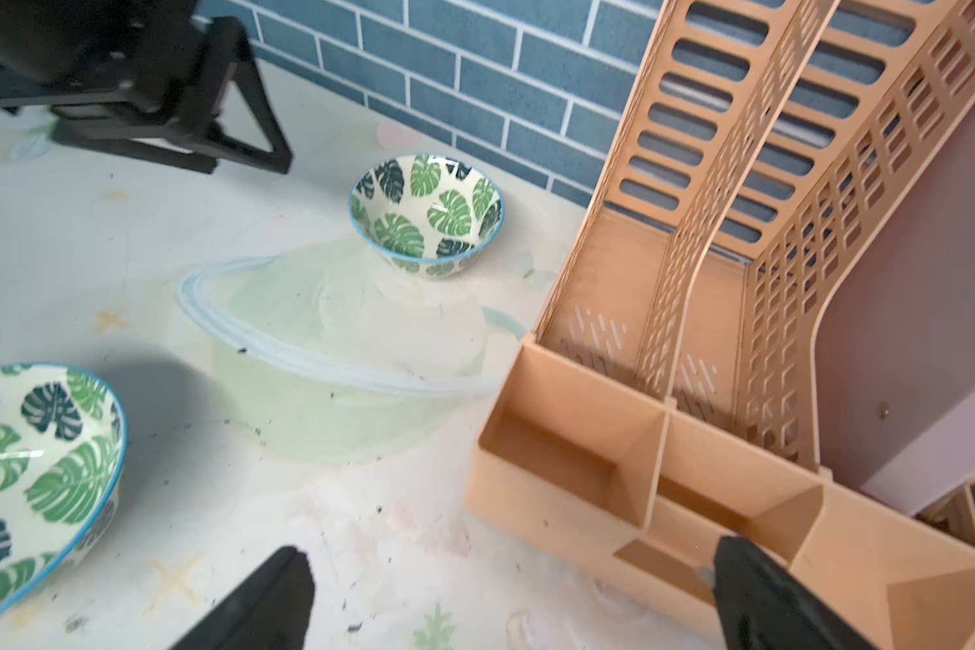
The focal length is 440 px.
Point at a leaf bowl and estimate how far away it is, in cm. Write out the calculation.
Position in the image: (423, 204)
Opposite edges: (382, 255), (467, 165)
Size in the image = √((467 − 382)² + (255 − 165)²) = 124 px
Physical size ≈ 10.8 cm
Distance from the camera = focal length × physical size / size in the image = 440 × 10.8 / 124 = 38.3 cm
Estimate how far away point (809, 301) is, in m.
0.312
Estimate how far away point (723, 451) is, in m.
0.231
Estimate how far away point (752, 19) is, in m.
0.327
